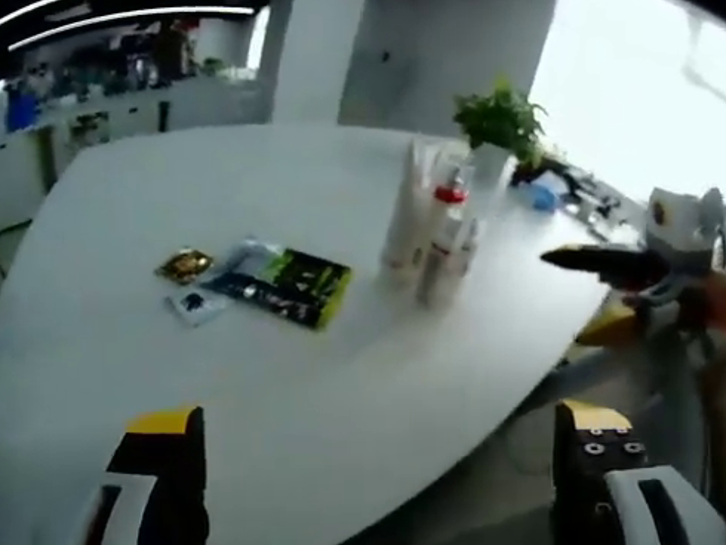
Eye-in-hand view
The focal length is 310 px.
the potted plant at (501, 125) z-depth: 0.9 meters
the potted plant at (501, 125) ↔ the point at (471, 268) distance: 0.7 meters
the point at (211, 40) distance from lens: 3.0 meters
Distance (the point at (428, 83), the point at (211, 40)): 3.0 meters
